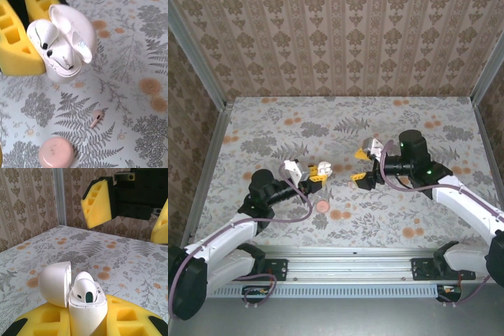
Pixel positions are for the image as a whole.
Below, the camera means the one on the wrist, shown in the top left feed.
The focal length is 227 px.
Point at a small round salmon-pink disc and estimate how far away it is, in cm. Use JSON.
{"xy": [57, 155], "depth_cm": 31.0}
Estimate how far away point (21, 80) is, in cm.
44.0
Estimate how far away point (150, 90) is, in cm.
40.8
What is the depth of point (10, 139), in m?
0.35
